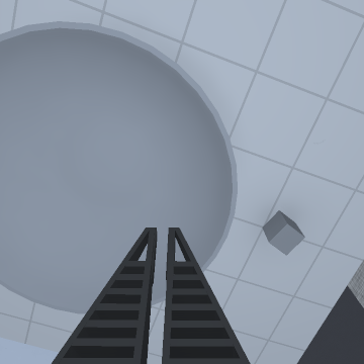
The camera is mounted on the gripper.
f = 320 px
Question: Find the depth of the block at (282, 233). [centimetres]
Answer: 23.9 cm

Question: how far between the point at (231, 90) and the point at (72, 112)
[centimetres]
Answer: 11.5 cm

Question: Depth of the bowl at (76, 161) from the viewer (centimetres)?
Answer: 24.5 cm

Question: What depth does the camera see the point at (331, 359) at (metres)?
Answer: 1.571 m

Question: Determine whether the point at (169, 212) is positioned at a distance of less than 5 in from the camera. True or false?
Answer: false

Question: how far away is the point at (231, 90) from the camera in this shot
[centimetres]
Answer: 22.8 cm

